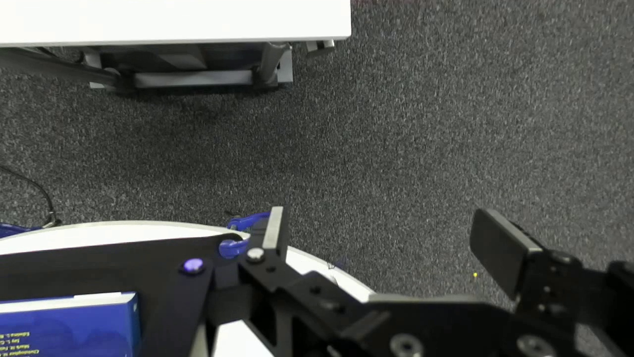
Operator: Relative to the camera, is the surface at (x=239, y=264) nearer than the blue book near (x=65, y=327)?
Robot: Yep
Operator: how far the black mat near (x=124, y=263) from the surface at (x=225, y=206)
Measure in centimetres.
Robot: 81.3cm
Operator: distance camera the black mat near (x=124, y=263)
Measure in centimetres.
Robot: 47.7cm
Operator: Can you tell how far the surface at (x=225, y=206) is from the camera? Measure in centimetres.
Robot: 128.7cm
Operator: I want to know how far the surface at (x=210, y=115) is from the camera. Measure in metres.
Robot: 1.235m
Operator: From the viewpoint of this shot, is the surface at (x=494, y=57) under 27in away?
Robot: Nope
